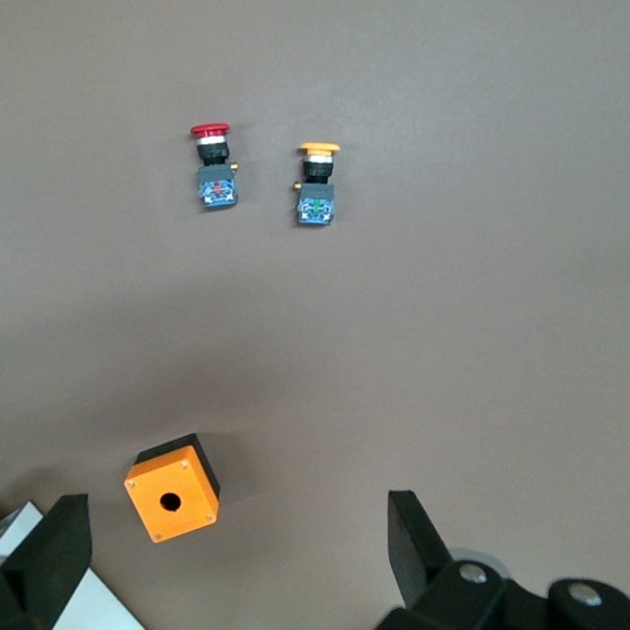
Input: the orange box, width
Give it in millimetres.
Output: 85
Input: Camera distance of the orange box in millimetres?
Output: 515
